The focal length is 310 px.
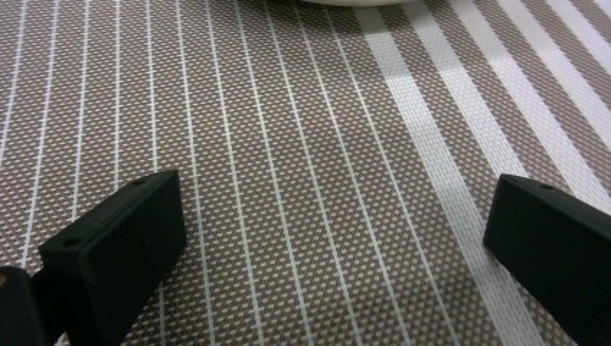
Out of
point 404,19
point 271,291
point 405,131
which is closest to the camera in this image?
point 271,291

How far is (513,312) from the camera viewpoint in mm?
89

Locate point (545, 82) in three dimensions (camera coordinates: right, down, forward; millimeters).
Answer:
(96, -36, 125)

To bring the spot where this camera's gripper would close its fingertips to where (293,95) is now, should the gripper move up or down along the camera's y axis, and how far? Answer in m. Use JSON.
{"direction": "up", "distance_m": 0.037}

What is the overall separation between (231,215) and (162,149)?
36 millimetres

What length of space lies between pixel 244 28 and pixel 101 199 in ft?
0.29

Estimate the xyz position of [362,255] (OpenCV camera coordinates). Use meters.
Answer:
(0.017, 0.025, 0.095)

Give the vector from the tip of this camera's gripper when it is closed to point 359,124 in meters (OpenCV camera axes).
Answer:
(0.010, -0.025, 0.001)

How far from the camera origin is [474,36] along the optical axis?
5.31 inches

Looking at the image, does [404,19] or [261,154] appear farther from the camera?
[404,19]

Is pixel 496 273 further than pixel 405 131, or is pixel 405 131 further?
pixel 405 131

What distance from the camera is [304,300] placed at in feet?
0.29

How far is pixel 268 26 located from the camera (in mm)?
135

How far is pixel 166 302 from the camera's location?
8.8cm

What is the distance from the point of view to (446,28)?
137 mm

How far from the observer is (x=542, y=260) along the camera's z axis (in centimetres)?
7.0

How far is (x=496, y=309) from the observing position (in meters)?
0.09

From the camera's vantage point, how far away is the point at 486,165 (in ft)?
0.36

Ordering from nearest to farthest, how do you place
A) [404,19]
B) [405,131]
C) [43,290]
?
[43,290] < [405,131] < [404,19]

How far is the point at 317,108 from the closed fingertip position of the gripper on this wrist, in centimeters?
3.2

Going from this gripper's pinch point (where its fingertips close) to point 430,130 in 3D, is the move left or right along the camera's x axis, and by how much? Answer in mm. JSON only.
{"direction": "right", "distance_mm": 36}

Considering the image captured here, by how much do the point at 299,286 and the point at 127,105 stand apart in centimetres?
9.0

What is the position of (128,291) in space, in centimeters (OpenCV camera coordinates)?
(-3.6, 2.4, 6.3)

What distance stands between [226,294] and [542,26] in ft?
0.56

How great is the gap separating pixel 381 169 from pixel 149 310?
8.3cm

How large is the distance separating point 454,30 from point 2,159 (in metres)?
0.18

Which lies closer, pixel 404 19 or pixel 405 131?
pixel 405 131
